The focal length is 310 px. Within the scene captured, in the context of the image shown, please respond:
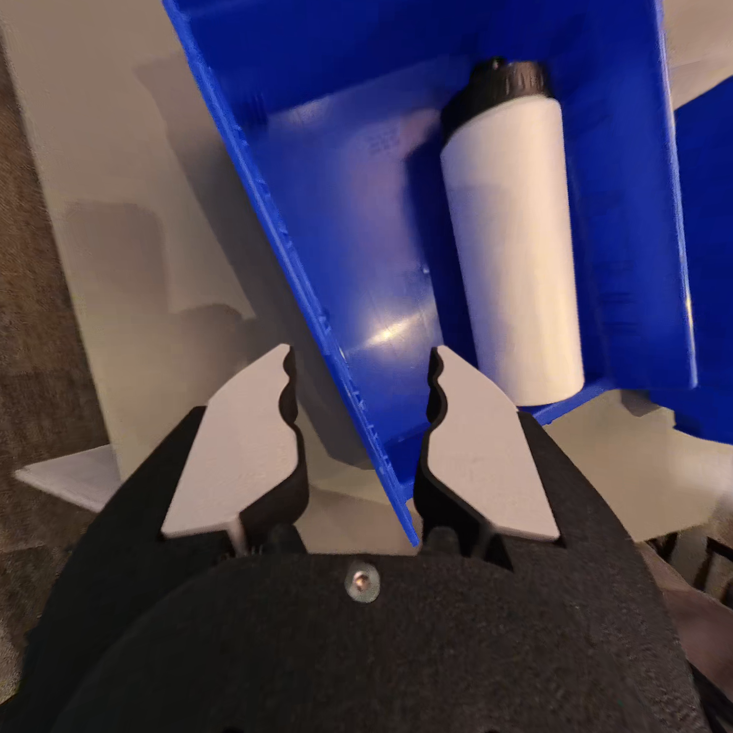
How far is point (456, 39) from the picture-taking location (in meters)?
0.205

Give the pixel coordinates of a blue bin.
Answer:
[317, 198]

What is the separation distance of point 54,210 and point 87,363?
0.858 metres

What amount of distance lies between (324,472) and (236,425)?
0.645ft

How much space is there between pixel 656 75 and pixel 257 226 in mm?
235

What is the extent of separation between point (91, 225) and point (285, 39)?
158 mm

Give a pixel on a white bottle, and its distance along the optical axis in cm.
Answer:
[512, 245], 19.0 cm

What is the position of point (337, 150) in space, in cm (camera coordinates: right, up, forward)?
(-2.0, 15.1, 21.5)

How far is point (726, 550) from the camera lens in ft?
2.513

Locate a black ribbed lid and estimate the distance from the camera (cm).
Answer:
(512, 79), 16.6 cm

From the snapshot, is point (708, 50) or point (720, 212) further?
point (708, 50)

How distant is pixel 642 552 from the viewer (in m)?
0.413

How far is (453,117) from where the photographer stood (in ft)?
0.623

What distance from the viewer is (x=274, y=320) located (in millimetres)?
230

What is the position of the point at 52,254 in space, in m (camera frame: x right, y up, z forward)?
(-0.785, 0.279, 0.768)

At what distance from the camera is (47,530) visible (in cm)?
89.2

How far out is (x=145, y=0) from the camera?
179mm

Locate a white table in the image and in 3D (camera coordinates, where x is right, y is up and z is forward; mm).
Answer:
(119,198), at (-156, 106, 194)

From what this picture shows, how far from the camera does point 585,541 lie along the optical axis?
0.060 meters

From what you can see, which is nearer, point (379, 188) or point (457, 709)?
point (457, 709)

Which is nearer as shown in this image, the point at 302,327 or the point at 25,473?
the point at 302,327
